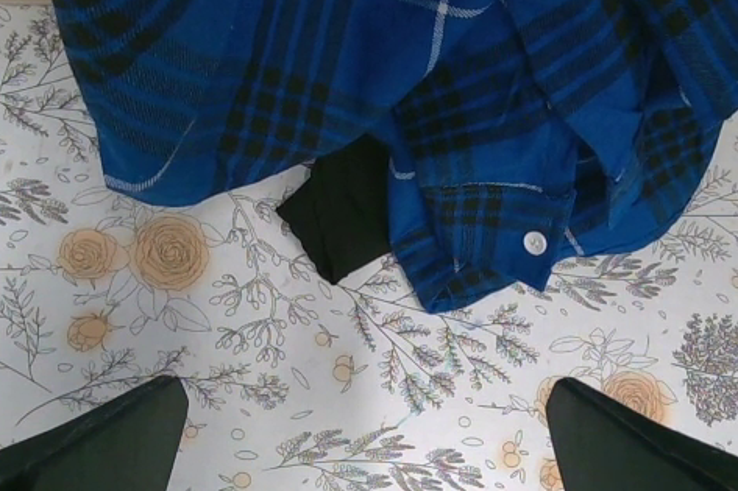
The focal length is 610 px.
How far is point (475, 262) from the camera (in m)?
0.307
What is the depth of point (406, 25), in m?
0.222
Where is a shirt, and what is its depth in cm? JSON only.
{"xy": [548, 80], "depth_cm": 22.4}
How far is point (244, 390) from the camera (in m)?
0.305
